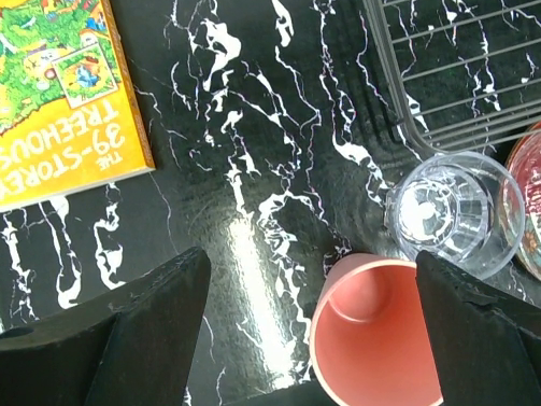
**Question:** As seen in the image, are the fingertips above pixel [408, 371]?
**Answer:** Yes.

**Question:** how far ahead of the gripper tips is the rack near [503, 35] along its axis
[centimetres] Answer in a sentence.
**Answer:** The along-axis distance from the fingertips to the rack near [503, 35] works out to 25.4 centimetres.

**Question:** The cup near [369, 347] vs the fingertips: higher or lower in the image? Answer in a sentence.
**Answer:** The cup near [369, 347] is lower in the image.

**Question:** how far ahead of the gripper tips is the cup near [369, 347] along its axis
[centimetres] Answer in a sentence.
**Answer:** The along-axis distance from the fingertips to the cup near [369, 347] works out to 3.0 centimetres.

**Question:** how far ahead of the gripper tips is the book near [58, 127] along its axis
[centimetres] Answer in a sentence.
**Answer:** The along-axis distance from the fingertips to the book near [58, 127] works out to 16.6 centimetres.

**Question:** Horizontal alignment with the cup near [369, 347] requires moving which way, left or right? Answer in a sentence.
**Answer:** To line up with the cup near [369, 347], the gripper must shift right.

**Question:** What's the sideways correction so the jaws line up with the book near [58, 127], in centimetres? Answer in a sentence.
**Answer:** Laterally, the book near [58, 127] lies away from the gripper tips by 20.0 centimetres to the left.

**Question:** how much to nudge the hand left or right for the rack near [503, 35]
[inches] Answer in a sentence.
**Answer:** Compared with the fingertips, the rack near [503, 35] sits off to the side by 6.1 inches to the right.

